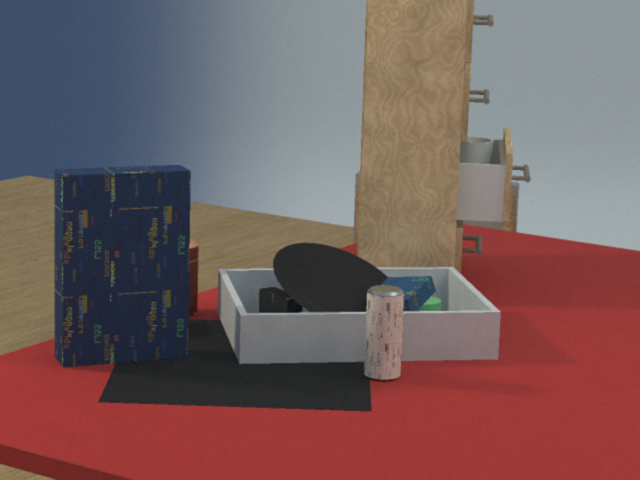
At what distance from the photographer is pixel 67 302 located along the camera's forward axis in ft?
8.263

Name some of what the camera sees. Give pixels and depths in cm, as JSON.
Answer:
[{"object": "can", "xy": [383, 333], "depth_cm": 249.8}, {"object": "box", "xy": [121, 264], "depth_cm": 253.7}]

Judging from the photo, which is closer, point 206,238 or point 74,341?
point 74,341

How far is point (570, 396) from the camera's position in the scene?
247.8 centimetres

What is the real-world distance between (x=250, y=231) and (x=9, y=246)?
110.3 centimetres

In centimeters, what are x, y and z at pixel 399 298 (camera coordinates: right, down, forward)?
(11.5, 8.5, 249.6)

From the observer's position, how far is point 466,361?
2.638 metres

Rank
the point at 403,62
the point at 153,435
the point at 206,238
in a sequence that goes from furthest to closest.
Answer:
the point at 206,238, the point at 403,62, the point at 153,435

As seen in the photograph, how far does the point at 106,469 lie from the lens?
6.957ft

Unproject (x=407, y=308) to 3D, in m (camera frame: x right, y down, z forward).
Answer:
(0.135, 0.106, 2.673)

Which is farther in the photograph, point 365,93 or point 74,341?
point 365,93

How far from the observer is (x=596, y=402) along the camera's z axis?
2.453m

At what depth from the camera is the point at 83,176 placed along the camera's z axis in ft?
8.163

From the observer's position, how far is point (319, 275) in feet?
9.054

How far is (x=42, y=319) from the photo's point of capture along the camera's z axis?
617.9 centimetres

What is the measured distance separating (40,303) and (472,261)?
132.48 inches

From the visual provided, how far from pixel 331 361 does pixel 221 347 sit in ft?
0.594

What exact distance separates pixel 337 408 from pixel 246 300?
0.519m
